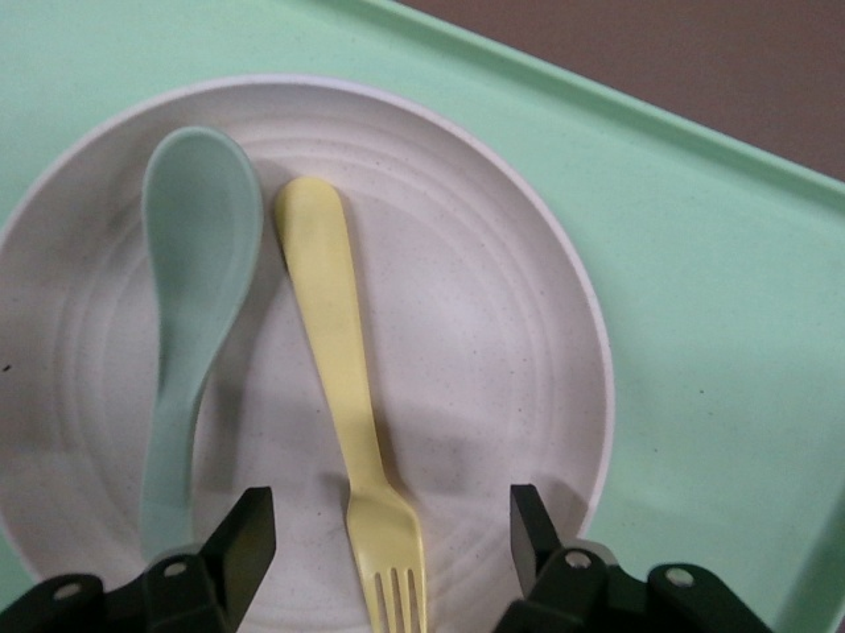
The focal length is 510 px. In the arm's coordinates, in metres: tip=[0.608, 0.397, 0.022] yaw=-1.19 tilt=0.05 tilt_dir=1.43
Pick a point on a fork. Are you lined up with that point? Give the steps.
Fork: at (383, 526)
Going straight down, the gripper lands at: (396, 486)
Offset right in the image ≈ -0.004 m
Offset up in the image ≈ -0.013 m
Image right, in the arm's axes = (cos(yaw), sin(yaw)) = (cos(-1.19), sin(-1.19)) = (0.372, -0.928)
Image up, in the arm's axes = (-sin(yaw), cos(yaw)) = (0.928, 0.372)
Move = offset right × image right + offset up × image up = -0.004 × (0.372, -0.928) + (-0.013) × (0.928, 0.372) = (-0.014, -0.001) m
Goal = tip + move = (0.608, 0.397) + (-0.014, -0.001) = (0.594, 0.396) m
Distance to move = √((-0.014)² + (-0.001)²) = 0.014 m
Lined up (within 0.02 m)? 0.014 < 0.02, so yes
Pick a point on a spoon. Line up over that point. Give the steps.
Spoon: at (201, 198)
Going straight down, the gripper lands at: (396, 486)
Offset right in the image ≈ -0.057 m
Offset up in the image ≈ 0.098 m
Image right, in the arm's axes = (cos(yaw), sin(yaw)) = (cos(-1.19), sin(-1.19)) = (0.372, -0.928)
Image up, in the arm's axes = (-sin(yaw), cos(yaw)) = (0.928, 0.372)
Move = offset right × image right + offset up × image up = -0.057 × (0.372, -0.928) + 0.098 × (0.928, 0.372) = (0.070, 0.089) m
Goal = tip + move = (0.608, 0.397) + (0.070, 0.089) = (0.678, 0.486) m
Distance to move = √(0.070² + 0.089²) = 0.113 m
Lined up to begin with (within 0.02 m)? 0.113 ≥ 0.02, so no
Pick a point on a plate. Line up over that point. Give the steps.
Plate: at (489, 350)
Going straight down, the gripper lands at: (396, 486)
Offset right in the image ≈ 0.033 m
Offset up in the image ≈ 0.047 m
Image right, in the arm's axes = (cos(yaw), sin(yaw)) = (cos(-1.19), sin(-1.19)) = (0.372, -0.928)
Image up, in the arm's axes = (-sin(yaw), cos(yaw)) = (0.928, 0.372)
Move = offset right × image right + offset up × image up = 0.033 × (0.372, -0.928) + 0.047 × (0.928, 0.372) = (0.056, -0.013) m
Goal = tip + move = (0.608, 0.397) + (0.056, -0.013) = (0.664, 0.384) m
Distance to move = √(0.056² + (-0.013)²) = 0.057 m
Lined up to begin with (within 0.02 m)? 0.057 ≥ 0.02, so no
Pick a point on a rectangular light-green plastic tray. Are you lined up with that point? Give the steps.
Rectangular light-green plastic tray: at (708, 240)
Going straight down, the gripper lands at: (396, 486)
Offset right in the image ≈ 0.107 m
Offset up in the image ≈ 0.083 m
Image right, in the arm's axes = (cos(yaw), sin(yaw)) = (cos(-1.19), sin(-1.19)) = (0.372, -0.928)
Image up, in the arm's axes = (-sin(yaw), cos(yaw)) = (0.928, 0.372)
Move = offset right × image right + offset up × image up = 0.107 × (0.372, -0.928) + 0.083 × (0.928, 0.372) = (0.117, -0.068) m
Goal = tip + move = (0.608, 0.397) + (0.117, -0.068) = (0.725, 0.329) m
Distance to move = √(0.117² + (-0.068)²) = 0.135 m
Lined up (within 0.02 m)? 0.135 ≥ 0.02, so no
